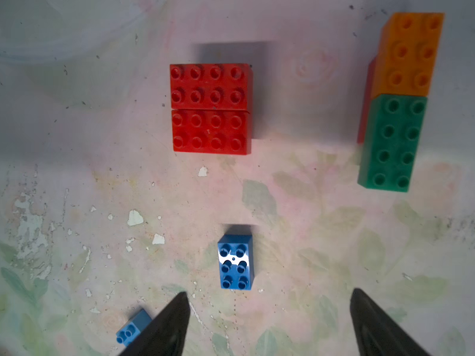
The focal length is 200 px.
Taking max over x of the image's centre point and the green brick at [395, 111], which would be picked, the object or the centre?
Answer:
The object.
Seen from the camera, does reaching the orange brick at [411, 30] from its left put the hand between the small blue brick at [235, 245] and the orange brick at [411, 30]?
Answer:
Yes.
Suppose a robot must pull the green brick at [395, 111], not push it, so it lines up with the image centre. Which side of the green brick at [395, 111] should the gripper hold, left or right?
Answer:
Left.
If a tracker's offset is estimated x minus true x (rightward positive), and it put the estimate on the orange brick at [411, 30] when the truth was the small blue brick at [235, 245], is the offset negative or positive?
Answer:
Positive.
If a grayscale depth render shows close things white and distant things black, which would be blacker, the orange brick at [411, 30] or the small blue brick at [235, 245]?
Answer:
The small blue brick.
